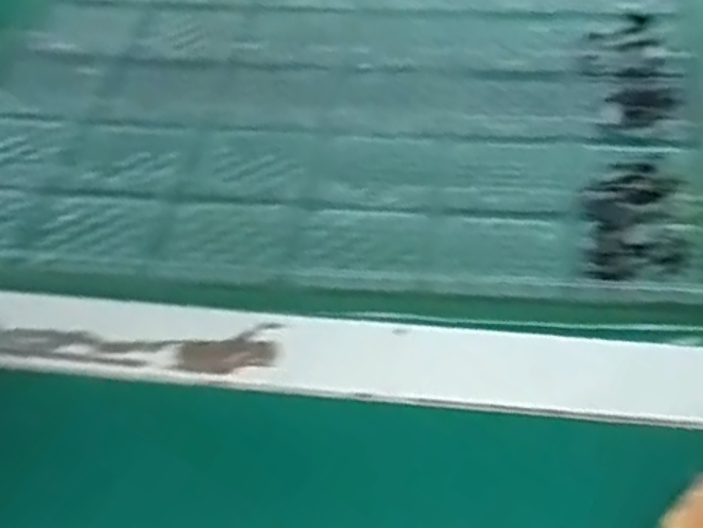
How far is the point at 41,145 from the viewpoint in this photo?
1.692 ft

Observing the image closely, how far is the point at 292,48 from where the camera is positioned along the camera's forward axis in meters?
0.568

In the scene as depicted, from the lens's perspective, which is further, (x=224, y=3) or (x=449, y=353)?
(x=224, y=3)

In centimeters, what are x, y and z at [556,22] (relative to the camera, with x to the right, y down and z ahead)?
(13.4, -15.8, 53.9)

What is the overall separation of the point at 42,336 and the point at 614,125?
0.319 meters

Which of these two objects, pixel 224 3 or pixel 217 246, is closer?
pixel 217 246

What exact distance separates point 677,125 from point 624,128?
3.0 centimetres

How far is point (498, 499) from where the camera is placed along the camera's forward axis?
1.148 ft

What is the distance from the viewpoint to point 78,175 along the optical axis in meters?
0.508

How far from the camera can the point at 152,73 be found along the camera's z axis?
542 millimetres

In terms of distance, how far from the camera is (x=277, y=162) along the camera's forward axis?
48.8 cm

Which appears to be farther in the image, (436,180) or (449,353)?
(436,180)

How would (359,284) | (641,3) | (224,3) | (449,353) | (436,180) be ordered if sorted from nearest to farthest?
(449,353) < (359,284) < (436,180) < (641,3) < (224,3)

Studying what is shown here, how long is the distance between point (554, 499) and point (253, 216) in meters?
0.219

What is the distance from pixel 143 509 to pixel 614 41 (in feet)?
1.261

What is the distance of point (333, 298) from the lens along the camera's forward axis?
411 mm

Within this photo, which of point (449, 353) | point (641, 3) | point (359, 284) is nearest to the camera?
point (449, 353)

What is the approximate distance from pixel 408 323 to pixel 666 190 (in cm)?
15.6

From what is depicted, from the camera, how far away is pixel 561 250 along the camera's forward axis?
1.339ft

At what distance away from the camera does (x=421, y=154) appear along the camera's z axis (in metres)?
0.471

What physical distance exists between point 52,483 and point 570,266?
249mm

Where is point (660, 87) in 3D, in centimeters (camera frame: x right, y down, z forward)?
(18.2, -10.4, 47.8)

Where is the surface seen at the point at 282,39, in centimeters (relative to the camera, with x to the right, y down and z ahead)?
(-4.5, -15.2, 58.1)
